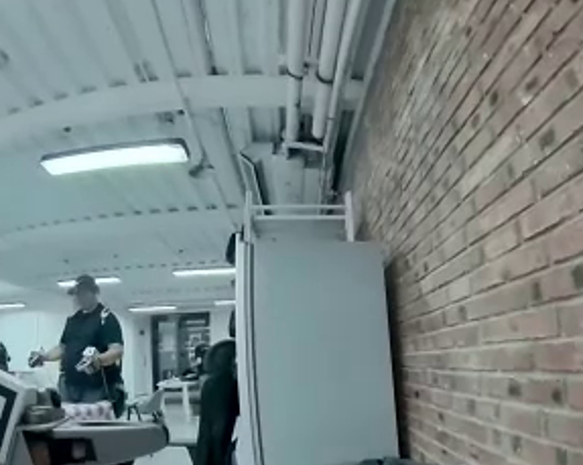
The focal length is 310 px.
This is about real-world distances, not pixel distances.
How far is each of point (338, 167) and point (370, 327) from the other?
1.86 m

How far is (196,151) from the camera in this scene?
2496 millimetres

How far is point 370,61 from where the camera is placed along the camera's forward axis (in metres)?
1.67

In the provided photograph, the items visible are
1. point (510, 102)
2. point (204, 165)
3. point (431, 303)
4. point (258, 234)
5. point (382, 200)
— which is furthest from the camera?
point (204, 165)

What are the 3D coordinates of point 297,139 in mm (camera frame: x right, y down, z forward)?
(29, -654, 2231)

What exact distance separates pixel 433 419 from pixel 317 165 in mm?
2064

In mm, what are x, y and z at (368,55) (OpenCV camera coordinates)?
(383, -1029, 1695)

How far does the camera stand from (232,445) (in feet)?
3.93

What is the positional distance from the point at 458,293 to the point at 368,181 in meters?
1.06

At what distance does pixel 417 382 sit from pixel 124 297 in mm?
3969

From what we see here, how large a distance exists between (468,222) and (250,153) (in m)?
2.14

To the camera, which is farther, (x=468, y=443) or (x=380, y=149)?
(x=380, y=149)

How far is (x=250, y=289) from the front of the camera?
1.08 m

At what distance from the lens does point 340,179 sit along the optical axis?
266.0 centimetres

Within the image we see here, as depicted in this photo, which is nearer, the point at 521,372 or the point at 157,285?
the point at 521,372

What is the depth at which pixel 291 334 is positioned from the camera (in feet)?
3.33

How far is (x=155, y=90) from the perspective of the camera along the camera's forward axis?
6.889 ft

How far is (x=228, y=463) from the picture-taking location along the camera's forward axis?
1.14 meters

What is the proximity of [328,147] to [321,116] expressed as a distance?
12.26 inches

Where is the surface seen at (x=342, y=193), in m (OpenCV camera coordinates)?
(0.398, -0.318, 2.515)

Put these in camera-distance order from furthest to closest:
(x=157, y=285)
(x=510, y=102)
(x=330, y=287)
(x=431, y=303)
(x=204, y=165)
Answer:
(x=157, y=285)
(x=204, y=165)
(x=330, y=287)
(x=431, y=303)
(x=510, y=102)

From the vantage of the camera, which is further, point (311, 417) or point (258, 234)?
point (258, 234)

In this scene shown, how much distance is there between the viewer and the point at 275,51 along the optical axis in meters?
1.96
